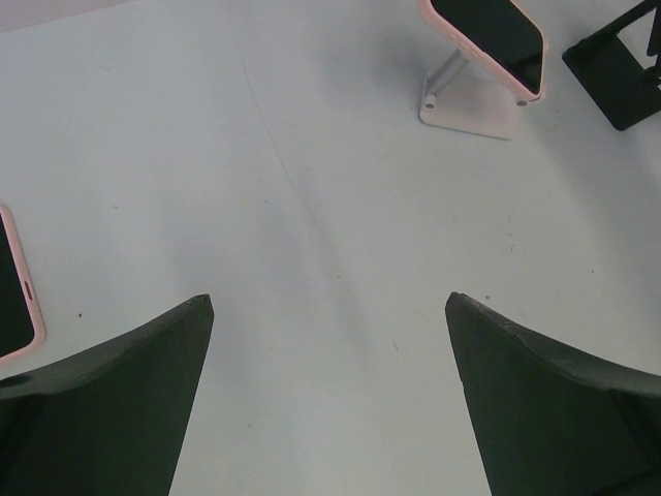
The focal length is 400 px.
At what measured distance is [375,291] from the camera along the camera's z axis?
0.40 metres

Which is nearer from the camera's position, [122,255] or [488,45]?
[488,45]

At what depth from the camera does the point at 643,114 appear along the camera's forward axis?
451 millimetres

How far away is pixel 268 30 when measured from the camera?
0.46 metres

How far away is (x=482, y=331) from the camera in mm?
116

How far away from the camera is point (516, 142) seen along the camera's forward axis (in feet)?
1.45

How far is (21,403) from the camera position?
60 millimetres

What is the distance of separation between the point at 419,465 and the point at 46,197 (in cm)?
44.4

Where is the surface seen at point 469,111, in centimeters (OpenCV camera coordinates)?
(14.9, -15.5, 44.4)

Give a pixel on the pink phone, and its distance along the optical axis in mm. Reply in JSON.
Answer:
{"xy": [485, 36], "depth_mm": 327}

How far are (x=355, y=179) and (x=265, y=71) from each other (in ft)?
0.53

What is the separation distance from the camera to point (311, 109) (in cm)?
44.2

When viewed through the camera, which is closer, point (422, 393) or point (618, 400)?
point (618, 400)

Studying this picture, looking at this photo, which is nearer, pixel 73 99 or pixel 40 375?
pixel 40 375

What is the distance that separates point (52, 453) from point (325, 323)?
32.5 centimetres

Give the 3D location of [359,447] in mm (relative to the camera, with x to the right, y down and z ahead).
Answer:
(23, 177, 362)

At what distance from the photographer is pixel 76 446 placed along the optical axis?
73 mm

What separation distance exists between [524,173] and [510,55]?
0.442 feet
